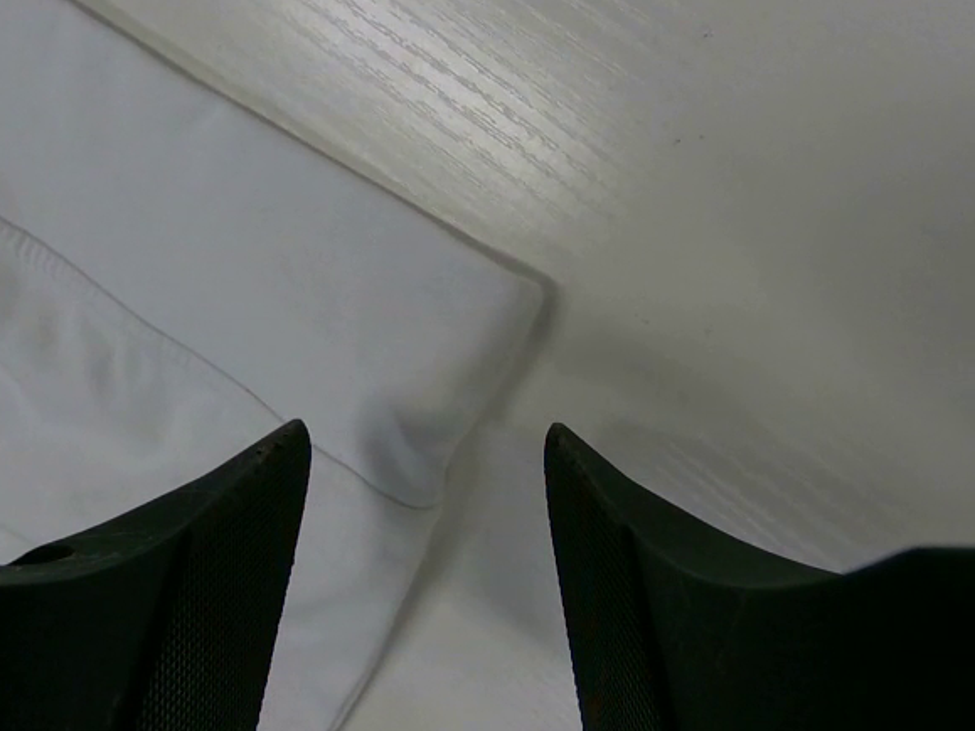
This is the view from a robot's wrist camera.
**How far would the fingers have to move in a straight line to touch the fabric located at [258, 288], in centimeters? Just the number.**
7.1

